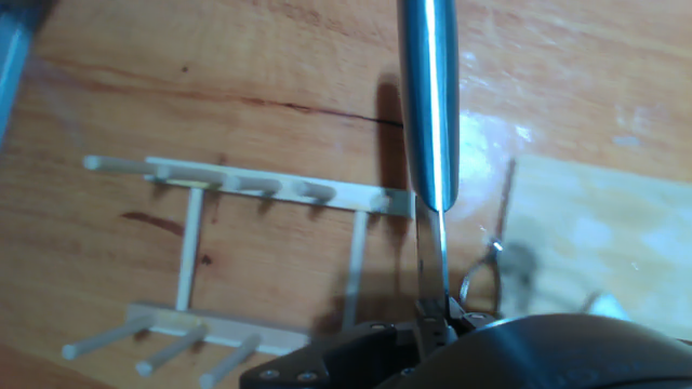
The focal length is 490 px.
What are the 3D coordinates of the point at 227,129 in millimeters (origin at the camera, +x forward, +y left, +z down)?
(397, 102, -55)

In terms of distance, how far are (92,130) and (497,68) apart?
1.091 feet

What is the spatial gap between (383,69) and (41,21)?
0.296 metres

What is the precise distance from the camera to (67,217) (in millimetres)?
411

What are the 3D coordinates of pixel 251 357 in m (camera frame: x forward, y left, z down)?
(0.388, 0.080, 0.127)

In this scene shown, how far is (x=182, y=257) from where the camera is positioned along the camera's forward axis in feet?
1.300

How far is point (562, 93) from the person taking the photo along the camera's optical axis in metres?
0.368

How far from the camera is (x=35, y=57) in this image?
41.7cm

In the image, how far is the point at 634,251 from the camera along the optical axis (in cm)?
34.4

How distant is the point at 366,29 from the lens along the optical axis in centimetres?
38.7

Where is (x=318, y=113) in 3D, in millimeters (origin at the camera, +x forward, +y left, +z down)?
(389, 28, -66)

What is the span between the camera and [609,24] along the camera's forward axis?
1.202 ft

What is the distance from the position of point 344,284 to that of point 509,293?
123 millimetres

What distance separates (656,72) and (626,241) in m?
0.128

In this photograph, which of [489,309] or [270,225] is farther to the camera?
[270,225]

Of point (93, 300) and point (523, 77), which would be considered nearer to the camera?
point (523, 77)

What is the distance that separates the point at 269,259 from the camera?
390 mm

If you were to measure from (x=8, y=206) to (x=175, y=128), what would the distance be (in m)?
0.163

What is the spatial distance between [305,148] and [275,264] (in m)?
0.095

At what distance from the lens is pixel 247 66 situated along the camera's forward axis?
39.6 centimetres

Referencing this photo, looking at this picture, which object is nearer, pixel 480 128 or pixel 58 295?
pixel 480 128
